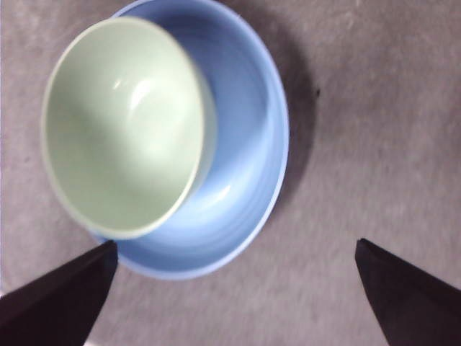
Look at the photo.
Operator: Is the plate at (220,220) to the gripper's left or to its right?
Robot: left
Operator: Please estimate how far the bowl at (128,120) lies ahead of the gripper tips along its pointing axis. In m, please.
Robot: 0.164 m
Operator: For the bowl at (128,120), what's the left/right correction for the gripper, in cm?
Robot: left 9.0 cm
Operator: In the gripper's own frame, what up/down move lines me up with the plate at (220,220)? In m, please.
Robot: down 0.050 m
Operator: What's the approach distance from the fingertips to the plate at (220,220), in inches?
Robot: 4.4 in
